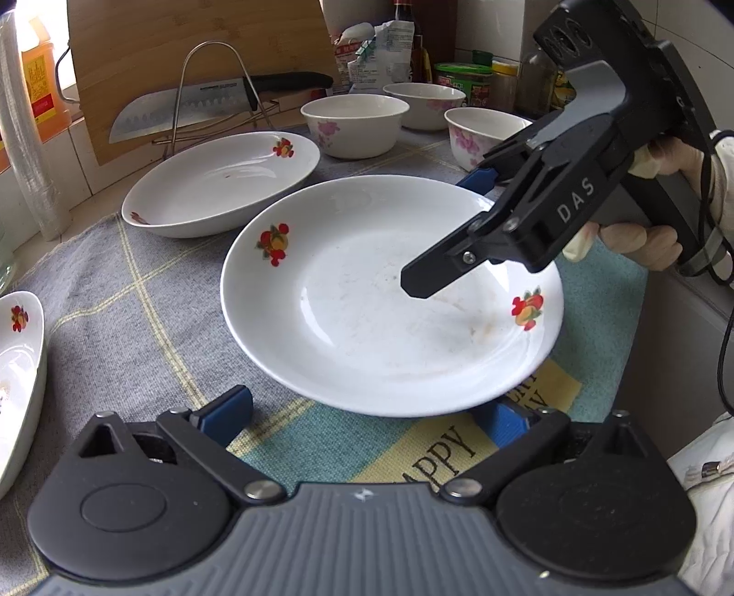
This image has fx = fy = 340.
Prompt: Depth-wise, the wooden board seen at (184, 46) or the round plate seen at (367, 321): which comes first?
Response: The round plate

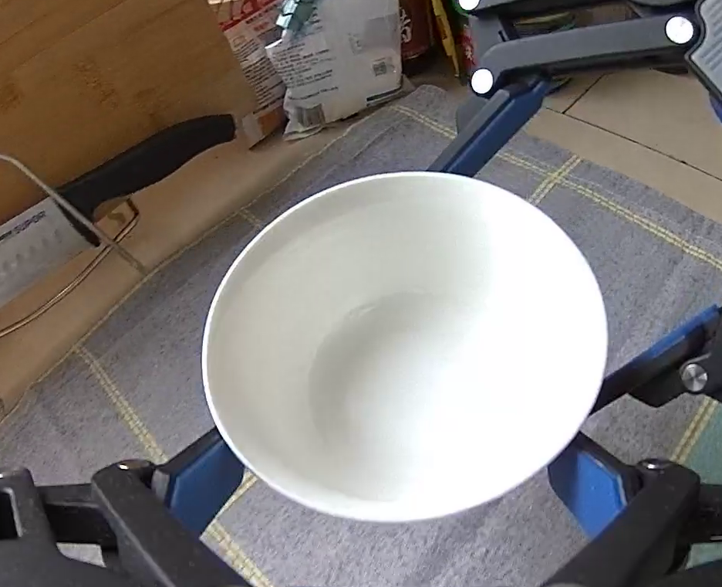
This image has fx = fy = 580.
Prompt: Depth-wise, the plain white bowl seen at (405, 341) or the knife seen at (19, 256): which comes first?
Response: The plain white bowl

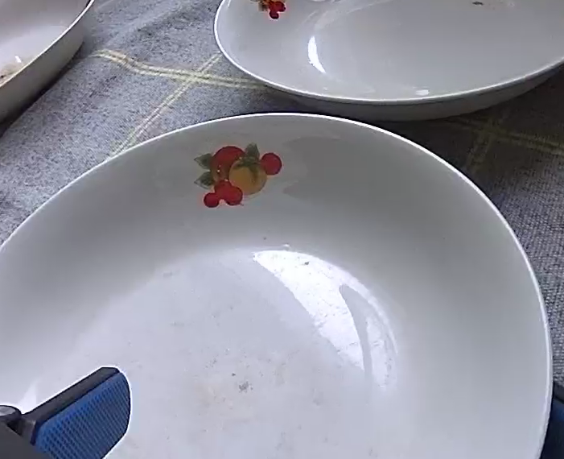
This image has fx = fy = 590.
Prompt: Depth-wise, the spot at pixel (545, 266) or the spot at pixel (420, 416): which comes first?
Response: The spot at pixel (420, 416)

